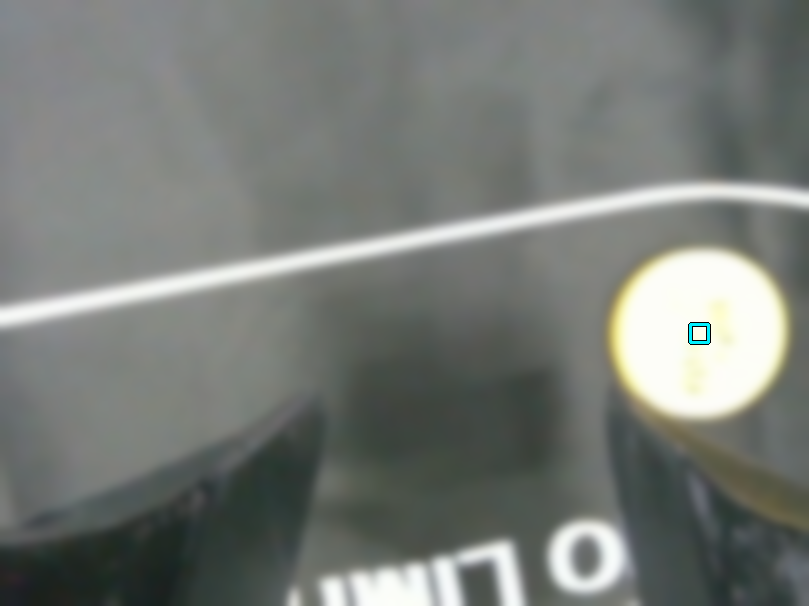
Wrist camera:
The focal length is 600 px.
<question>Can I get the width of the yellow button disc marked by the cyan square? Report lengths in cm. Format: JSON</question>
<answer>{"estimate_cm": 5.6}</answer>
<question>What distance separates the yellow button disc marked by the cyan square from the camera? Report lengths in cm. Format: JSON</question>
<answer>{"estimate_cm": 17.8}</answer>
